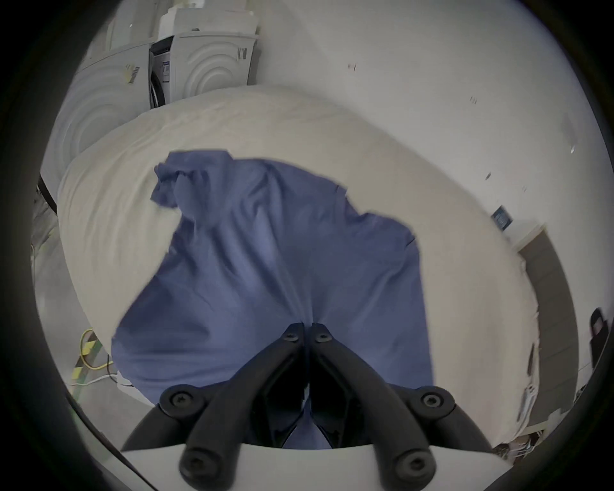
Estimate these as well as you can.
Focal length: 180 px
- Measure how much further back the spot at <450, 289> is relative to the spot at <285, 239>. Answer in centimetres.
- 4.4 centimetres
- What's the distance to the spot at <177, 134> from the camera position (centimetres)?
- 30.2 centimetres
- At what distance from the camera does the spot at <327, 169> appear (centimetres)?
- 35.0 centimetres
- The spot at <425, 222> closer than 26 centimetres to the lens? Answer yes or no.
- no
